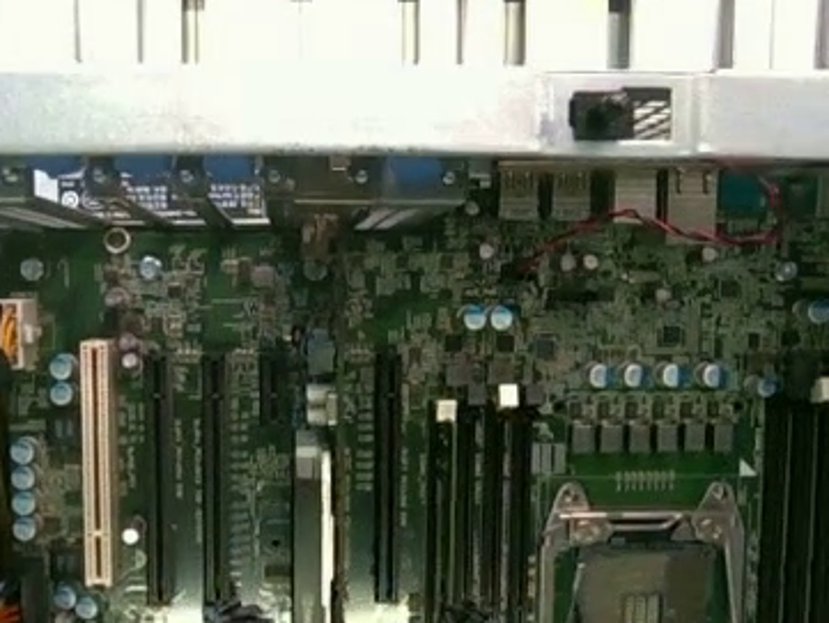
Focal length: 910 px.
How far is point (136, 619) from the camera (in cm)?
32.8
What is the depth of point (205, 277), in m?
0.32
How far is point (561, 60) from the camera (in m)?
0.34
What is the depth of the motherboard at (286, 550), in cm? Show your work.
True size ≈ 26.9 cm
Edge pixels: (26, 580), (763, 496)
Size in the image = √((763 − 26)² + (580 − 496)²) = 742 px
Depth = focal length × true size / size in the image = 910 × 26.9 / 742 = 33.0 cm
